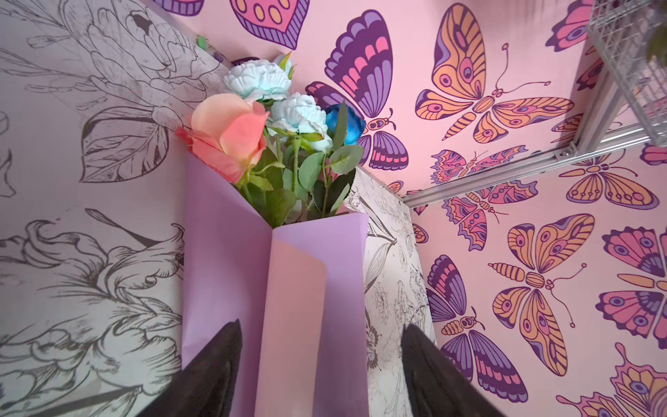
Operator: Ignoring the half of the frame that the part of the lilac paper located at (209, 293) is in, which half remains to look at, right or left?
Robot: right
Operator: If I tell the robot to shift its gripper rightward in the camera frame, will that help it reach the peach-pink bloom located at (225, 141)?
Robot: no
